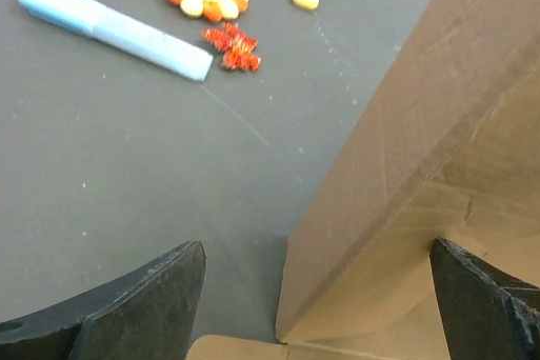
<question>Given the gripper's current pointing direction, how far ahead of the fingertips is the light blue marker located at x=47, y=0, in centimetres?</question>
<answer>16.7</answer>
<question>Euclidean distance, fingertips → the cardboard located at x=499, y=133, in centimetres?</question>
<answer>7.5</answer>
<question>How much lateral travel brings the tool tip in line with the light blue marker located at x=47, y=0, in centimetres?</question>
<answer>left: 16.4</answer>
